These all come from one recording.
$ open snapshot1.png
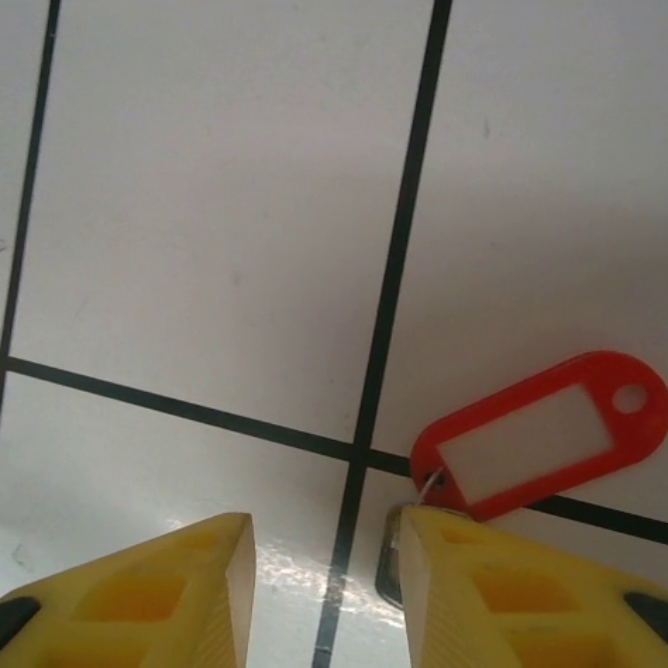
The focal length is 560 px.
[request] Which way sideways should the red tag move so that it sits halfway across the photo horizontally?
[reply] left
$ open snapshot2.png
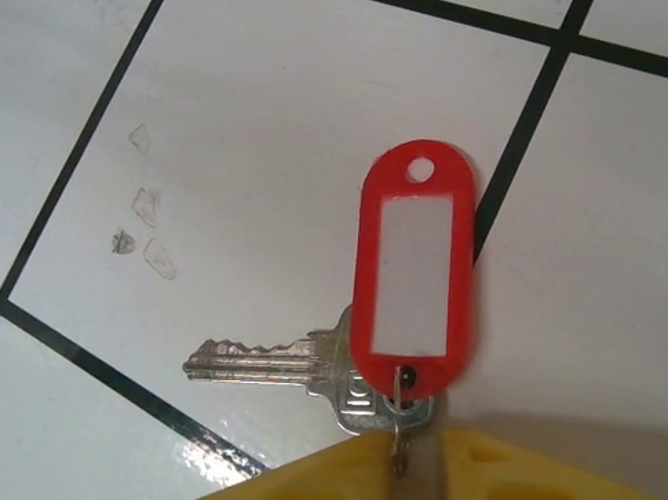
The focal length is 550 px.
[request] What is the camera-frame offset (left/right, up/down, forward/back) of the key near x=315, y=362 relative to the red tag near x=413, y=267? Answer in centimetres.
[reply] left by 1.9 centimeters, down by 1.8 centimeters, forward by 0.5 centimeters
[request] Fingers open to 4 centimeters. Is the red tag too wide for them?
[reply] no
